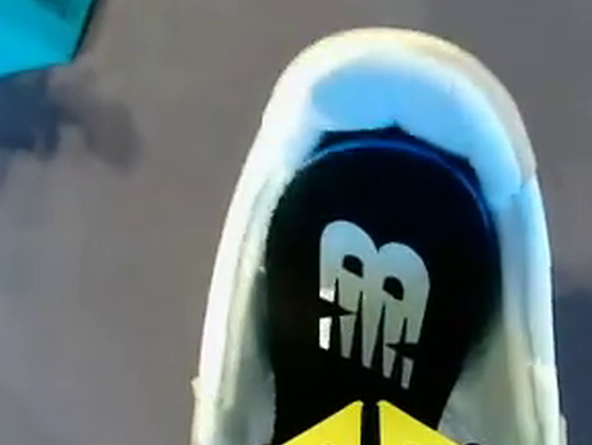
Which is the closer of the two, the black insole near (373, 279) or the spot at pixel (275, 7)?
The black insole near (373, 279) is closer to the camera.
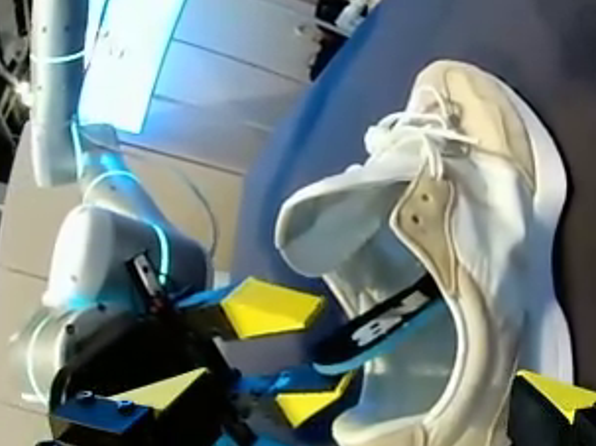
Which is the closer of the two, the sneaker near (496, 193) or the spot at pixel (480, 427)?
The spot at pixel (480, 427) is closer to the camera.
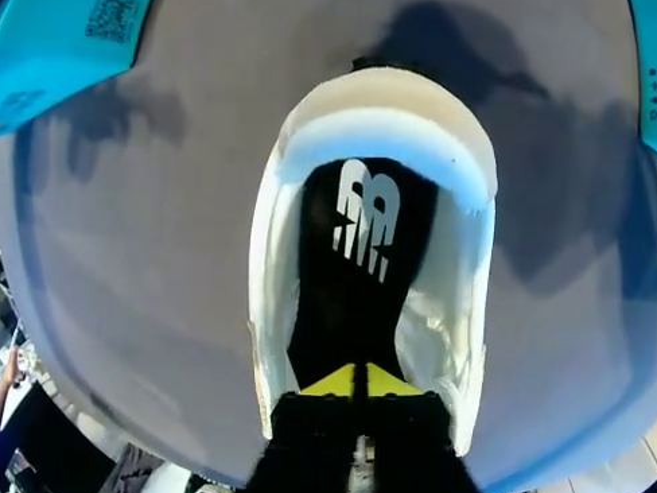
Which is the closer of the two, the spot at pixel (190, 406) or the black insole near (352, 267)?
The black insole near (352, 267) is closer to the camera.
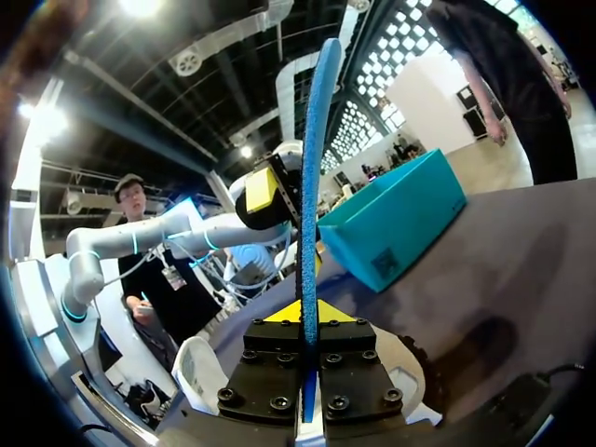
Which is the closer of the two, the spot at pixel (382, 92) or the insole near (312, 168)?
The insole near (312, 168) is closer to the camera.
